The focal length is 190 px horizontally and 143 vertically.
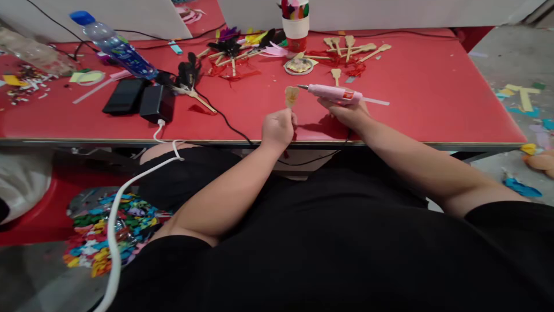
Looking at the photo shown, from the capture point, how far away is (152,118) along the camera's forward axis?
0.489 m

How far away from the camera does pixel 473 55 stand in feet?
4.799

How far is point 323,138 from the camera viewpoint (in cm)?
43.6

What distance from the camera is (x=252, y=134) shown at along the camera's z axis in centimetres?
47.2

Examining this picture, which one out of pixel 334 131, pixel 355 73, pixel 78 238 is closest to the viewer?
pixel 334 131

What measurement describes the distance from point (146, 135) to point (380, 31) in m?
0.844

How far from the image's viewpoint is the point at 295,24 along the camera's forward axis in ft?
1.568

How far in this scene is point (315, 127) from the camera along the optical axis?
0.450m

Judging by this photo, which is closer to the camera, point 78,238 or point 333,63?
point 333,63

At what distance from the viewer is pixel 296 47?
0.554 m

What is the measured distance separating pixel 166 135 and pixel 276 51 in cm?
47.1

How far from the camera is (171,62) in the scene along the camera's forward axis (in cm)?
64.4

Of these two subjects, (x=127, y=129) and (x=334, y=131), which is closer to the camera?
(x=334, y=131)

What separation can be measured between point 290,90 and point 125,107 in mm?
477

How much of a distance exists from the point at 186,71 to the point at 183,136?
29.0 cm

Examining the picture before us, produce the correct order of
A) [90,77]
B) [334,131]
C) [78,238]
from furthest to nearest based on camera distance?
1. [78,238]
2. [90,77]
3. [334,131]

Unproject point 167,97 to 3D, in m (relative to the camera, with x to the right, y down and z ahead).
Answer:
(-0.301, -0.216, 0.541)

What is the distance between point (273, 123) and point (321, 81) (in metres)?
0.281

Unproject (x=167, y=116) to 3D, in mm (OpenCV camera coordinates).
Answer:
(-285, -139, 514)

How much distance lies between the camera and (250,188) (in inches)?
14.11

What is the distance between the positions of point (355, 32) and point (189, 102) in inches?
24.76

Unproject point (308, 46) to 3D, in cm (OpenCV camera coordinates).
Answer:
(10.5, -48.5, 59.2)
